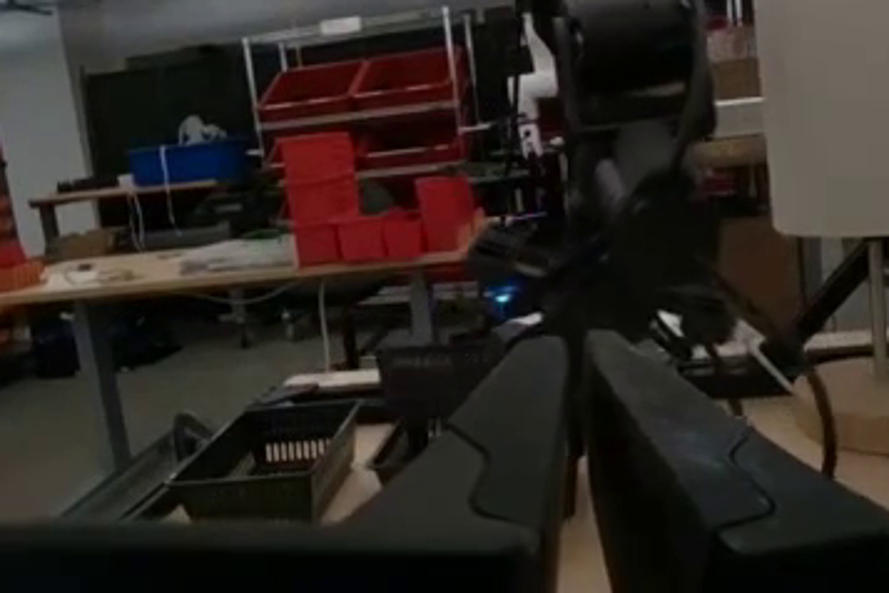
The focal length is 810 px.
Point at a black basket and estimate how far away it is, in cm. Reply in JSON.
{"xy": [227, 492], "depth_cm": 58.3}
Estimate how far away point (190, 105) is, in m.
4.807
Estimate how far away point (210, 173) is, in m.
3.762
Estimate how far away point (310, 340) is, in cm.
386.3
